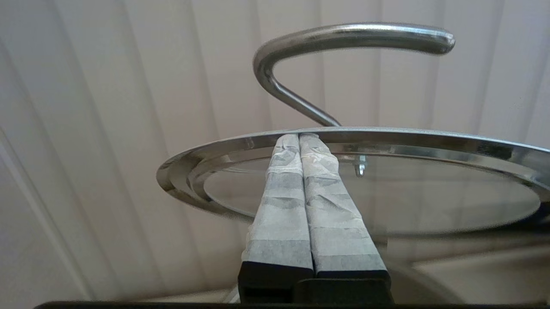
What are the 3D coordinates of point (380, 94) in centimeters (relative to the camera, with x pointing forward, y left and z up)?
(39.2, -14.6, 9.0)

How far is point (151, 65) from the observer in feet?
1.18

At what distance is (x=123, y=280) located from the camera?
1.634ft

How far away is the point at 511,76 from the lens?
38.9 centimetres

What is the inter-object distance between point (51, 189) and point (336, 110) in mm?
442

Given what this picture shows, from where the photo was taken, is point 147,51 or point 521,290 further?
point 521,290

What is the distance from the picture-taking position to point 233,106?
39.0cm

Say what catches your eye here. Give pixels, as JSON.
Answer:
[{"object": "curved bar handle", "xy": [343, 36]}]

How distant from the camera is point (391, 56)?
372mm

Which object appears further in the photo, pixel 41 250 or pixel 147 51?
pixel 41 250

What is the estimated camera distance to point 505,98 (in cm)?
40.0

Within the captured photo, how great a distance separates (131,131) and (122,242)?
0.20m

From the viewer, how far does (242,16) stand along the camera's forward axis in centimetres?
34.3

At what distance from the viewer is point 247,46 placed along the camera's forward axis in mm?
358

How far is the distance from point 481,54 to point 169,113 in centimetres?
43.2

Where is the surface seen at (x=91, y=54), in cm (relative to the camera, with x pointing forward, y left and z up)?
(34.8, 23.1, 13.1)

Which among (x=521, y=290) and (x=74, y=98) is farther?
(x=521, y=290)

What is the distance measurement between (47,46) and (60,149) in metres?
0.14
